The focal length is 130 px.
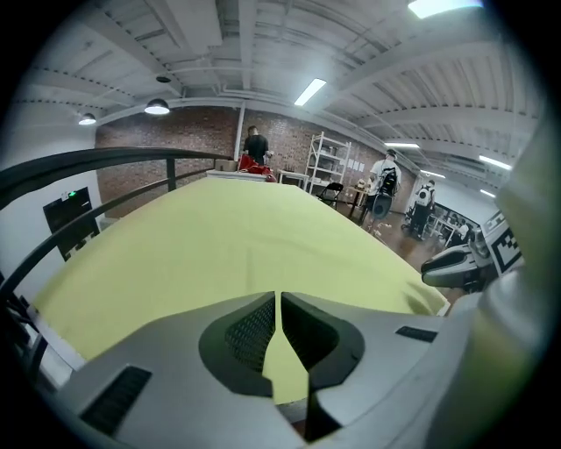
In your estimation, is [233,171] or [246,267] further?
[233,171]

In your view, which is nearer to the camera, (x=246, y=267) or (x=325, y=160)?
(x=246, y=267)

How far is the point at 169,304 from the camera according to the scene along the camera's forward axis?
0.393 ft

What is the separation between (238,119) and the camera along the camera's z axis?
10.060 ft

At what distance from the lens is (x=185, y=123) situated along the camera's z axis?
2.834 metres

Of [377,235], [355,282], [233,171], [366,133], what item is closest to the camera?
[355,282]

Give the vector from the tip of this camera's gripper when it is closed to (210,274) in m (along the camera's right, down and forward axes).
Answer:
(-0.116, 0.024, 0.074)

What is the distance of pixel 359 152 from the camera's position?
4083mm

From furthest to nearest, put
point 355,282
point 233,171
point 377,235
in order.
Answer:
point 377,235, point 233,171, point 355,282

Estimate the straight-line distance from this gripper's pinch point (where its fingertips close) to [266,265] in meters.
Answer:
0.123

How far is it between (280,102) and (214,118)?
1.948 meters

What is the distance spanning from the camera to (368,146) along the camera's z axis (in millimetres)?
4049

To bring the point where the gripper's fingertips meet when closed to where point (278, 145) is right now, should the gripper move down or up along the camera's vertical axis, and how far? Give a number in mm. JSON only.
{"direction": "up", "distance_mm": 2436}

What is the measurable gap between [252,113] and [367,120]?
3269 millimetres

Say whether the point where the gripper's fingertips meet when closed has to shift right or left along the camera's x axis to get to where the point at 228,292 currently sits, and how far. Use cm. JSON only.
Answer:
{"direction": "left", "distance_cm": 7.9}

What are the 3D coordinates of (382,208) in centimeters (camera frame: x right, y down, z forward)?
(189.0, -29.3, 209.6)

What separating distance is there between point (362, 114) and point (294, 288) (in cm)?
436.0

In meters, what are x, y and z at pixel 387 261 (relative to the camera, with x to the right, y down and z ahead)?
(0.272, 0.097, 0.279)

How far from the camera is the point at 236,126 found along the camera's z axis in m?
3.220

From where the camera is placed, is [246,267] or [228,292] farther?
[246,267]

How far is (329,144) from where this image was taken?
3.793 m

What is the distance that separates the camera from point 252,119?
321.7 centimetres

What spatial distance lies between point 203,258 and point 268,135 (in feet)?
13.932

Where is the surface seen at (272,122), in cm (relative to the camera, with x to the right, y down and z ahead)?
(-25.1, -300.8, 334.5)

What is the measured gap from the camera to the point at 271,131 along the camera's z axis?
345.1 centimetres

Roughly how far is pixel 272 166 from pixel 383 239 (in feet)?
11.624

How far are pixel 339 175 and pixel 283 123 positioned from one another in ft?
8.234
